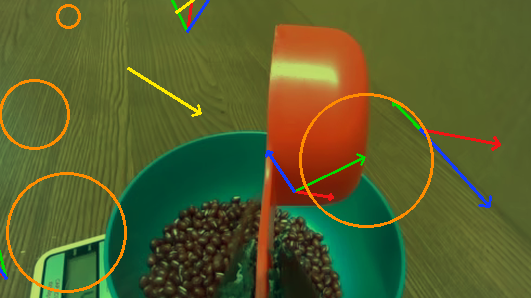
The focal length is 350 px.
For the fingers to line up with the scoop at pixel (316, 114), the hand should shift 11 millimeters to the right.
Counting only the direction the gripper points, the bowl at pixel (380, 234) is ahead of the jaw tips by 104 millimeters.
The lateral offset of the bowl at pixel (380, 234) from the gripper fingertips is 66 millimeters to the right.
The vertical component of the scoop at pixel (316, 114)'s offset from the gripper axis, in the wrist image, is 38 millimeters up.
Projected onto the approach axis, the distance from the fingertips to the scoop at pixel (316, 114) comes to 15 millimeters.
